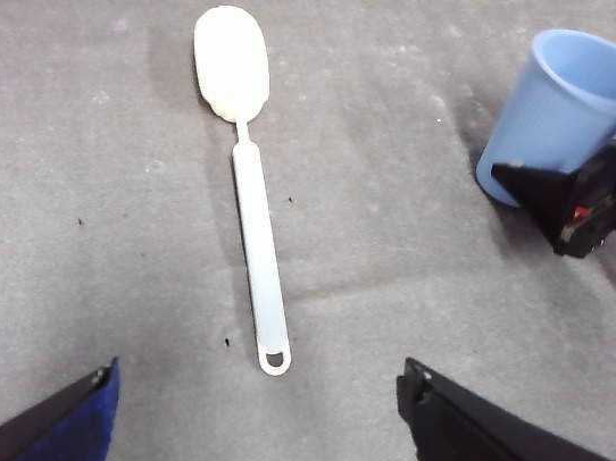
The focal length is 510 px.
Looking down the gripper's axis, the fingertips are behind the pale handle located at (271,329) by 16cm.
To bring the tool in line with the cup, nudge it right.
The approach-axis offset between the TCP and the cup is 24cm.
